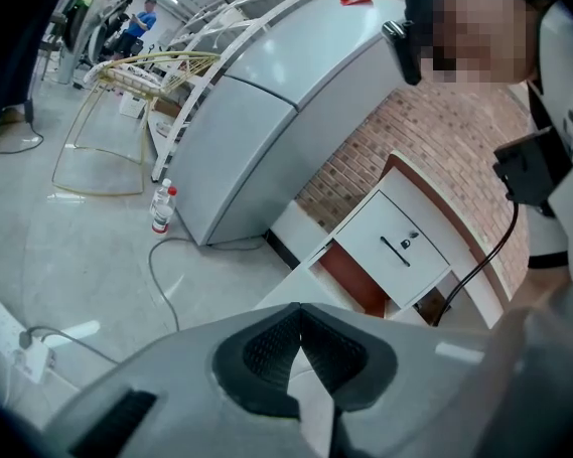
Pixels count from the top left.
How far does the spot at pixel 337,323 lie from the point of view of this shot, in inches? 2.9 in
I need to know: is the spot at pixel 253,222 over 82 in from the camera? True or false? false
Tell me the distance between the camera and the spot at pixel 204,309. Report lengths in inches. 18.4 in
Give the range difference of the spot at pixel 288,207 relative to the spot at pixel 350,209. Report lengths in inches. 5.6 in
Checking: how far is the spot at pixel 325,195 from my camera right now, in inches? 37.6 in
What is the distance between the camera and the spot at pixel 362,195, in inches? 33.7 in
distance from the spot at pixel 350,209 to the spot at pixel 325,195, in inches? 7.4 in
